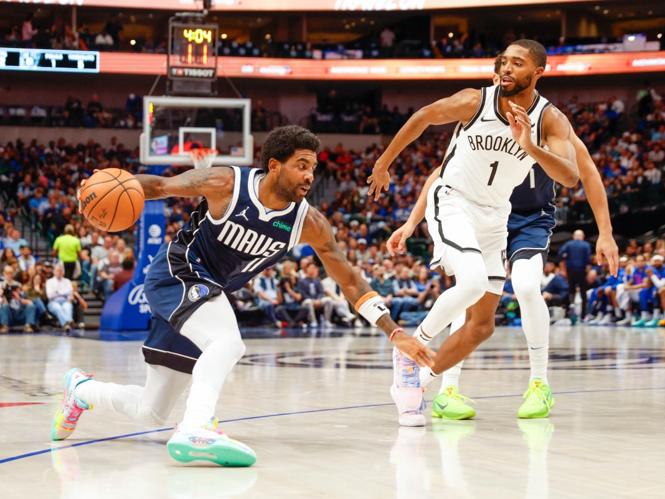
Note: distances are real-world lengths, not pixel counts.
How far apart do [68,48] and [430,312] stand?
2437 centimetres

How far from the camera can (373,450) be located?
4210 mm

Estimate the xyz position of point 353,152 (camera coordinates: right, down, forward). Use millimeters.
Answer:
(680, -3150, 28667)

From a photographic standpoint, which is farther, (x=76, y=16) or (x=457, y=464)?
(x=76, y=16)

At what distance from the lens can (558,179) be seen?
485 centimetres

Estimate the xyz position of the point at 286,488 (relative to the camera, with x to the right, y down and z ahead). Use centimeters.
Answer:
(-18, 92, 340)

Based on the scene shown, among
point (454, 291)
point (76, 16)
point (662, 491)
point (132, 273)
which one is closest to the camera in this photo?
point (662, 491)

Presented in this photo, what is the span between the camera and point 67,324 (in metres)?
14.3

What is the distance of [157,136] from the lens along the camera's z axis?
53.9 ft

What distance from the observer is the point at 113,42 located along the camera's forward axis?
29175mm

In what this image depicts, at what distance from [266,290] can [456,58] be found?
16233 millimetres

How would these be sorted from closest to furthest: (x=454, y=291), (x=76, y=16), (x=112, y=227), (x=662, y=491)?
1. (x=662, y=491)
2. (x=112, y=227)
3. (x=454, y=291)
4. (x=76, y=16)

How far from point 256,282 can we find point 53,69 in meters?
10.7

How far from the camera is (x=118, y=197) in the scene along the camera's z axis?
13.5 feet

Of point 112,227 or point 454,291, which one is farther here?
point 454,291

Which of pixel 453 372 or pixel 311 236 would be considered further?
pixel 453 372

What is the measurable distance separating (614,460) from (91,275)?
13473 mm

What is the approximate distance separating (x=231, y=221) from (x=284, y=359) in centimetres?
528

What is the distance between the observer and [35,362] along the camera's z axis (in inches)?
343

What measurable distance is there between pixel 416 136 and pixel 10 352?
6543 millimetres

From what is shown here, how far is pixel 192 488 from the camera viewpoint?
3.38 meters

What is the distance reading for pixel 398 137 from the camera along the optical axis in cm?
528

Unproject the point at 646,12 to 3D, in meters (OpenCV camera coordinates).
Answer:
(11.06, -8.33, 31.05)
